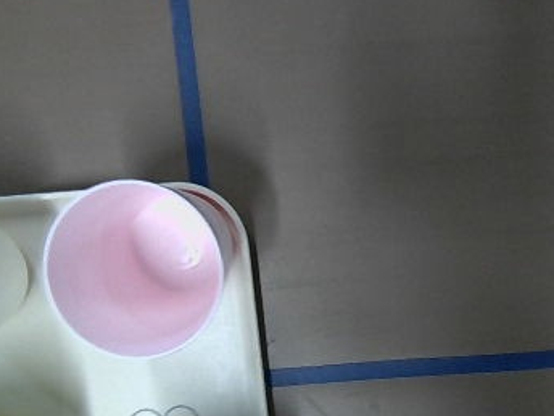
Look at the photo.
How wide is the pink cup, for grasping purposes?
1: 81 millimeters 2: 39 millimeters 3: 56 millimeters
1
